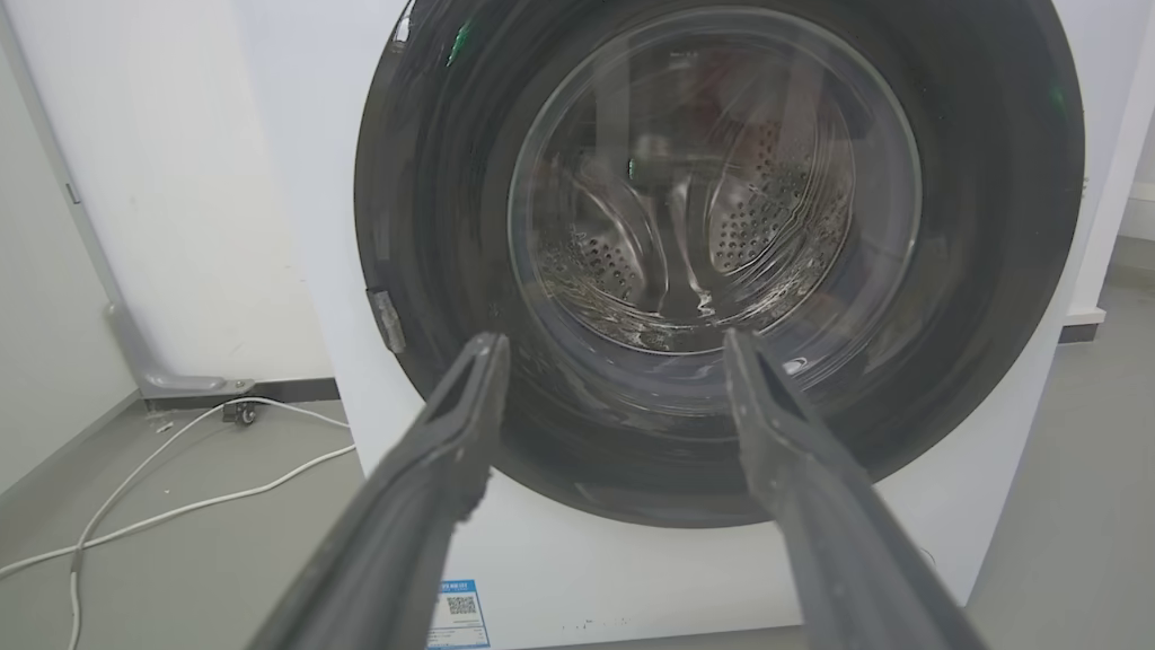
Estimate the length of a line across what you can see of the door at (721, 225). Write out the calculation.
Actual span ≈ 49.0 cm
Edges: (355, 225), (1074, 225)
Apparent span = 1074 - 355 = 719 px
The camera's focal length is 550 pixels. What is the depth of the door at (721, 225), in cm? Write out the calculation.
Depth = focal length * actual span / apparent span = 550 * 49.0 / 719 = 37.5 cm
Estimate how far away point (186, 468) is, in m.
0.961
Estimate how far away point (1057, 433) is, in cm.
91.4
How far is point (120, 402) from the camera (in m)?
1.020
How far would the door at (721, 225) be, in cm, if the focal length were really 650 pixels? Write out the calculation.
Depth = focal length * actual span / apparent span = 650 * 49.0 / 719 = 44.3 cm
